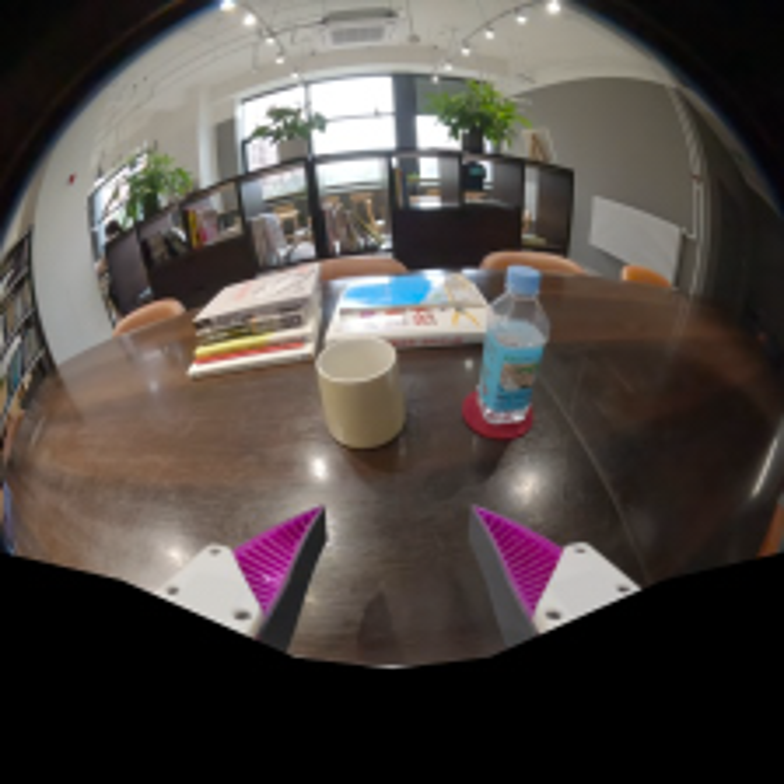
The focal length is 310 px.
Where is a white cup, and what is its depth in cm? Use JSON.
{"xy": [362, 390], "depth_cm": 28.0}
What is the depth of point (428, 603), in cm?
19.6
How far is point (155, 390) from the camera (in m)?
0.444
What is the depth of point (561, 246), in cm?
159.3
